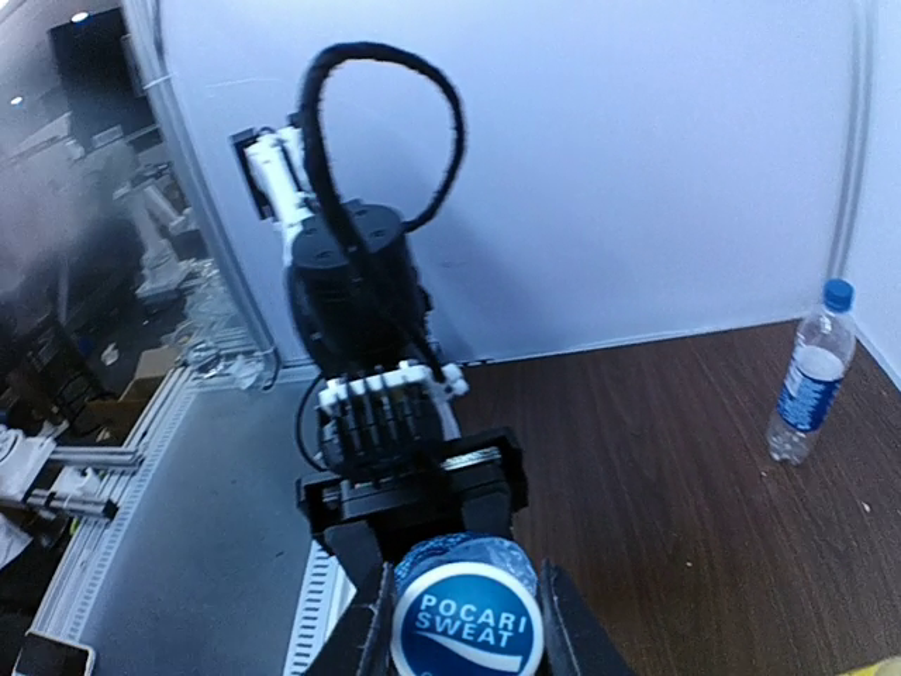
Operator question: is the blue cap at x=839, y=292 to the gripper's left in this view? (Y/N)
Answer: N
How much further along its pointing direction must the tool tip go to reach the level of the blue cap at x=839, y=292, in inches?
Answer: 10.5 in
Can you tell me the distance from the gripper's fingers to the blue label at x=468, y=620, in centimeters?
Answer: 1.2 cm
